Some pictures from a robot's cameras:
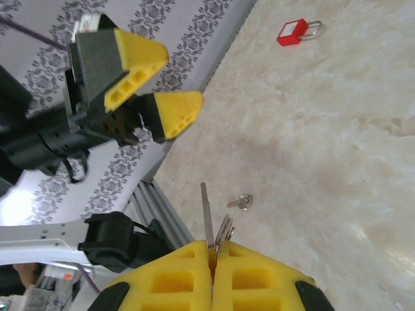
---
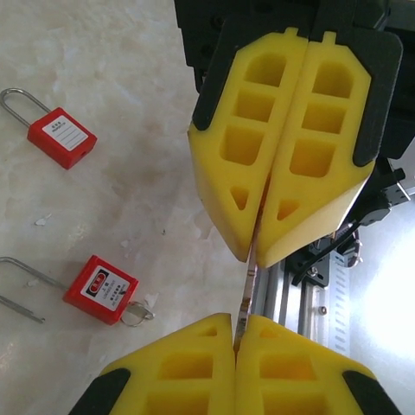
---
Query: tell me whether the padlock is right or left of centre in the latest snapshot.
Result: Left.
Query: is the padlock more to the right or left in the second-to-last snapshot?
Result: Right.
